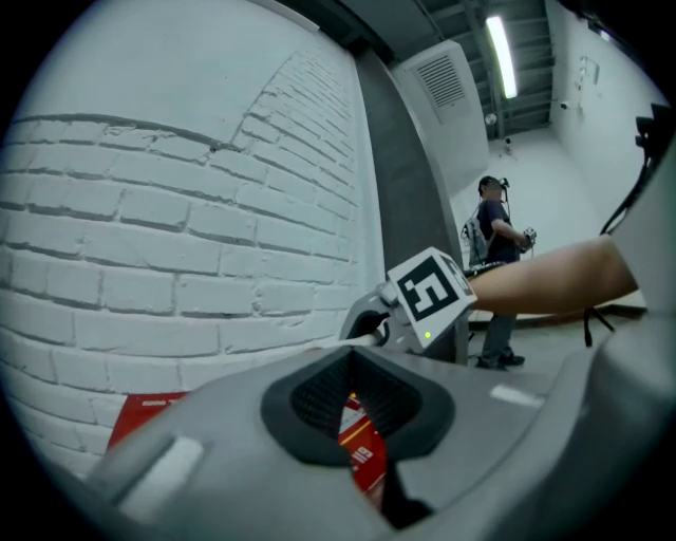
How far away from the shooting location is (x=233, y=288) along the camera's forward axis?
229 millimetres

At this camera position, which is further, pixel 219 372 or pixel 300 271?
pixel 300 271

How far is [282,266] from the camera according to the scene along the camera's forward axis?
0.30m

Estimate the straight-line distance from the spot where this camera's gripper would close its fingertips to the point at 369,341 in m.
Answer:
0.13

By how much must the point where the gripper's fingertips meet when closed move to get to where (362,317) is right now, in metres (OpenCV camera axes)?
(0.020, 0.018, 0.114)

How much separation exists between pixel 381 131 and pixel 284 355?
2.748 ft

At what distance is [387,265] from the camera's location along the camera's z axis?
0.48m

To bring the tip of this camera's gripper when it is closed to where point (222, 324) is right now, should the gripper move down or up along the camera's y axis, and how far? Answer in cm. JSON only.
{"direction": "down", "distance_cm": 3.6}

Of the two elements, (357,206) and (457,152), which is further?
(457,152)

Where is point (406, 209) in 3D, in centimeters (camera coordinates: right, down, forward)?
(19.1, -17.8, 44.9)

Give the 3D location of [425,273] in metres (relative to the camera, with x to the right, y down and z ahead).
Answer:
(0.081, 0.005, 0.147)

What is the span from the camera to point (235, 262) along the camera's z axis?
0.23m

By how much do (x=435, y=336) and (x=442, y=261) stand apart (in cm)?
7.0

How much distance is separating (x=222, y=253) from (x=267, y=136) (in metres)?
0.29

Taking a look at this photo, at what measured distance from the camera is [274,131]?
0.987 feet

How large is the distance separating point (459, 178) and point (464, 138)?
769 millimetres

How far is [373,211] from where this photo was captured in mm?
510

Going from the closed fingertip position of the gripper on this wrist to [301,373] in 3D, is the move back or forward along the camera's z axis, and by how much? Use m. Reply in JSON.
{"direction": "back", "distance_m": 0.045}

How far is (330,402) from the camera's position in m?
0.07

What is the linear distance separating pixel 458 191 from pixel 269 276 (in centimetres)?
322.6

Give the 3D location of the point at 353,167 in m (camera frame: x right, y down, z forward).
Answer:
(0.036, -0.359, 0.511)

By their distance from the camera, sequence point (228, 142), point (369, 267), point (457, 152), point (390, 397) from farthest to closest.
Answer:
point (457, 152), point (369, 267), point (228, 142), point (390, 397)

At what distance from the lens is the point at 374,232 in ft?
1.63

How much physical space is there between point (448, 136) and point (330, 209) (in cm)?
264.8

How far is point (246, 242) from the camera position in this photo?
0.25 meters

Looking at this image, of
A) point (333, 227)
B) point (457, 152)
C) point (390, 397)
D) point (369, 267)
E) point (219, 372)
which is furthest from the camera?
point (457, 152)

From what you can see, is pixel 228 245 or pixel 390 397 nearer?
pixel 390 397
